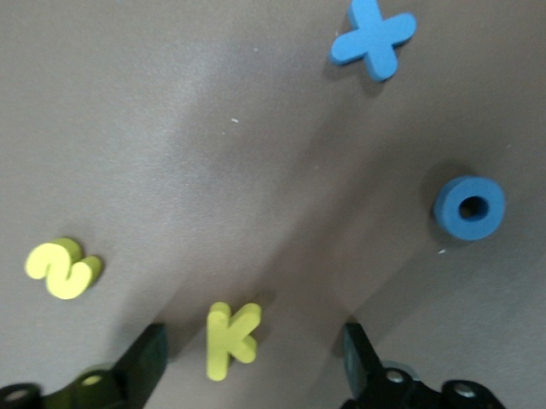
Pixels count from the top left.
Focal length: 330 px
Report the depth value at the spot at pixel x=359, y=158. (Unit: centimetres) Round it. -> About 13 cm
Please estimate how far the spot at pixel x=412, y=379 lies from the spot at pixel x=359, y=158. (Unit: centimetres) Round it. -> About 8 cm
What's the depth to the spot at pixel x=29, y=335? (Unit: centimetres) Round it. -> About 15 cm
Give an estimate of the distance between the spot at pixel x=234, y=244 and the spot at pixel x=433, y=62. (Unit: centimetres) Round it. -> About 10 cm
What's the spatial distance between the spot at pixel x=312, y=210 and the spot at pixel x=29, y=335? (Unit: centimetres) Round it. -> About 14 cm
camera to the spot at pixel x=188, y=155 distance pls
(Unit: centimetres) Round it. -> About 13 cm
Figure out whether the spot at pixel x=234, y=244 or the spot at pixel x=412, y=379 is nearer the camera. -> The spot at pixel x=412, y=379
